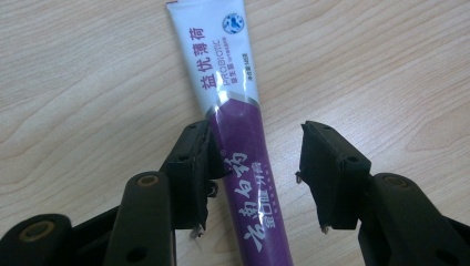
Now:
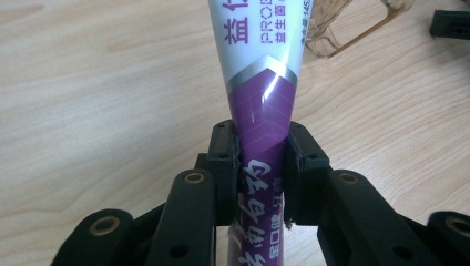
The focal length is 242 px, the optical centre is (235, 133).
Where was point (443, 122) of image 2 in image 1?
out of view
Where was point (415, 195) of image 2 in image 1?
[445, 123]
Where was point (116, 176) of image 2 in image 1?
[64, 99]
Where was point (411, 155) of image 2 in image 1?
[449, 72]
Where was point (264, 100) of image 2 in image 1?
moved
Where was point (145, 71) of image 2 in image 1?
out of view
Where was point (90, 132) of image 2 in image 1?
[21, 42]
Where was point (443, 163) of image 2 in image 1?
out of view
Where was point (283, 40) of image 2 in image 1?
moved
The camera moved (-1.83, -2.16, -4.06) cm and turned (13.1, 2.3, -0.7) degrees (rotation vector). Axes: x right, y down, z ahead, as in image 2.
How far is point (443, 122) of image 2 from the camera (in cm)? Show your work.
Same point in image 1: out of view, so can't triangulate
Estimated depth ≈ 23.4 cm
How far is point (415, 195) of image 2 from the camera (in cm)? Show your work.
Same point in image 1: (445, 123)
Lens distortion: small
Corrected for the turn = (445, 123) rotated by (-13.1, -2.3, 0.7) degrees = (432, 181)
Parallax in x = 432 - 415 = 17 px
Pixels from centre = 432 - 235 = 197 px
Depth = (focal length × move right - pixels from centre × move ahead) / parallax = (242 × (-1.83) - 197 × (-4.06)) / 17 = (-442.86 - (-799.82)) / 17 = 356.96 / 17 = 21.0 cm
